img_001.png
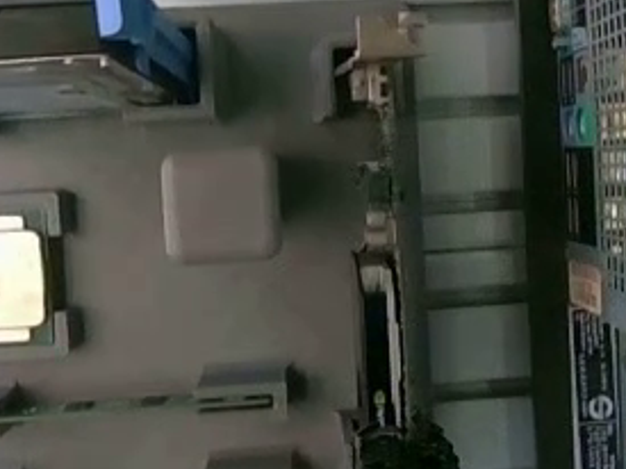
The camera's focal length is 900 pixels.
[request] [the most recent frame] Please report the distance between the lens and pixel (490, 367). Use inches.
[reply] 14.9
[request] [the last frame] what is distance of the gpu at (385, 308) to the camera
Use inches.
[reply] 11.6
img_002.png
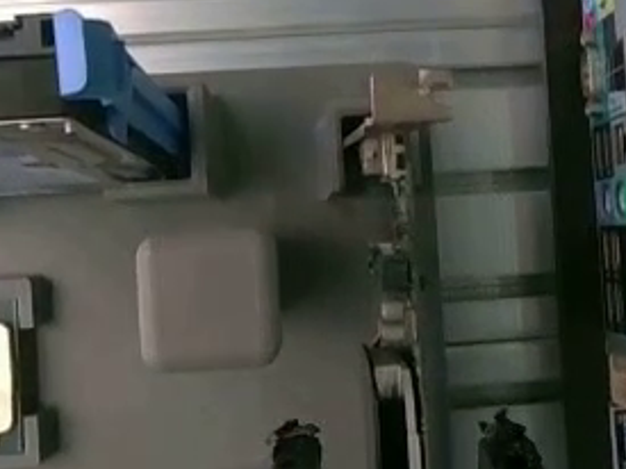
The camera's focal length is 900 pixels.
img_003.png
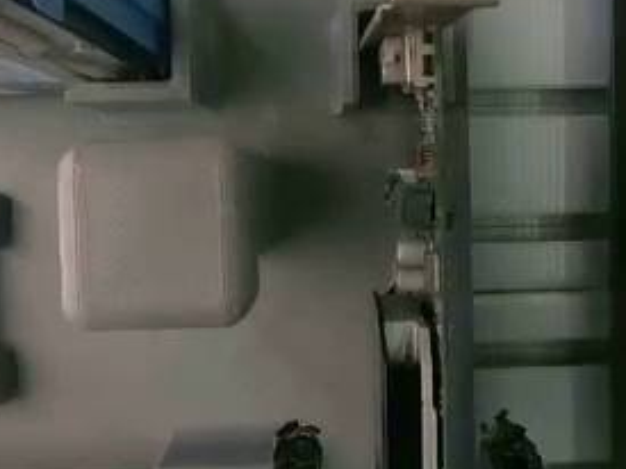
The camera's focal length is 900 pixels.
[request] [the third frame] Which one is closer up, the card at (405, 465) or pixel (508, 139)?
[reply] card at (405, 465)
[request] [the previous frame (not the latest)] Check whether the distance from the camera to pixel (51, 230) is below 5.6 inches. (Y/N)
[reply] N
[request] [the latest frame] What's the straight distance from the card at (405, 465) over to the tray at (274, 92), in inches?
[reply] 4.9
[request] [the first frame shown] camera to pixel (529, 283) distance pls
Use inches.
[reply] 14.2
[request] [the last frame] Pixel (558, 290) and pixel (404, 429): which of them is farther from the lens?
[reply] pixel (558, 290)
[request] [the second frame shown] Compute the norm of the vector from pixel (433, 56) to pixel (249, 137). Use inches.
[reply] 3.0
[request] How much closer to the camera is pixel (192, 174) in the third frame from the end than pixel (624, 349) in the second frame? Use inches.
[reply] 2.7
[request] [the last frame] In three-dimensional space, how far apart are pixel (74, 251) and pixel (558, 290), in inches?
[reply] 7.2
